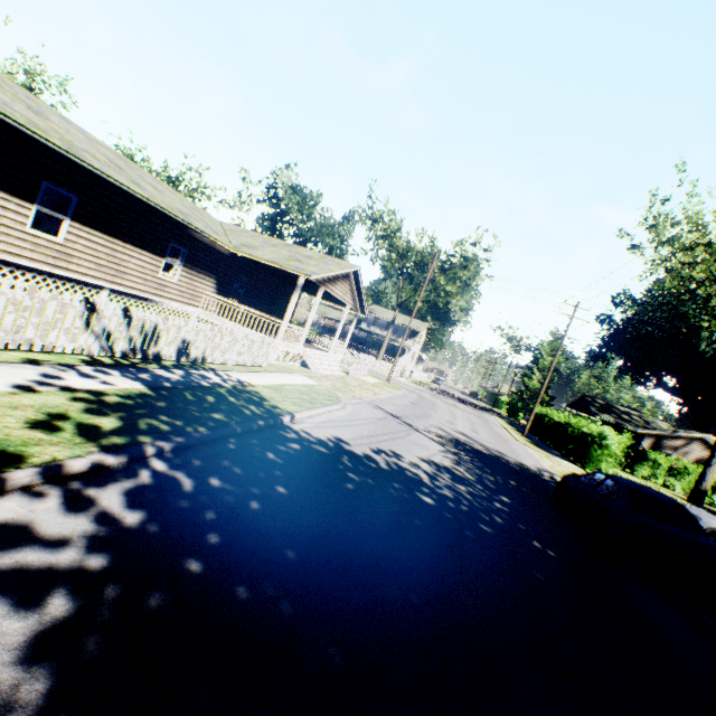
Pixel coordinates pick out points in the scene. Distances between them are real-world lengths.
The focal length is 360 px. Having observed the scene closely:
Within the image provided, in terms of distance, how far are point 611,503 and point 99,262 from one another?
17.5 m

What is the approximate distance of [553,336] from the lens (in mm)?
68125

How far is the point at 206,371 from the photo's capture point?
10.2 metres

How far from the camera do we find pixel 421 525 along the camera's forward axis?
5922 mm

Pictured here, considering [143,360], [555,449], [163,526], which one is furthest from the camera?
[555,449]

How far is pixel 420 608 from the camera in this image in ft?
12.7

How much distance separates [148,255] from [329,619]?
51.5 feet

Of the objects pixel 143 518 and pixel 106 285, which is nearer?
pixel 143 518

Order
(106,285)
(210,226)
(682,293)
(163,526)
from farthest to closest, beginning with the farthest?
(682,293) → (210,226) → (106,285) → (163,526)

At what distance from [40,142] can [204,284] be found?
27.8 feet

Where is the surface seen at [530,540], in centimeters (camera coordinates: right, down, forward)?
(344, 364, 712)

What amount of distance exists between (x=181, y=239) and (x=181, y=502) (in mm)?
14943

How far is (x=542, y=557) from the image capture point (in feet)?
21.4

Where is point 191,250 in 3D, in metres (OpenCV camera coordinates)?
(-7.76, -5.04, 16.72)

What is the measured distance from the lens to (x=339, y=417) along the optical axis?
11422 mm

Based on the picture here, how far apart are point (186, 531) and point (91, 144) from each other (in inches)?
636

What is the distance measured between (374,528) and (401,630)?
69.7 inches

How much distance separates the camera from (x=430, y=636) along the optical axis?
3.53 metres

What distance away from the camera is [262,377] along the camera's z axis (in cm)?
1248

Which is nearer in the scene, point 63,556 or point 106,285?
point 63,556

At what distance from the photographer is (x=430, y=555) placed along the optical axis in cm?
507

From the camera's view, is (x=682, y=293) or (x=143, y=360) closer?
(x=143, y=360)

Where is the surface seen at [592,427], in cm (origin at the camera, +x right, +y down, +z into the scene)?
(1483, 443, 2266)
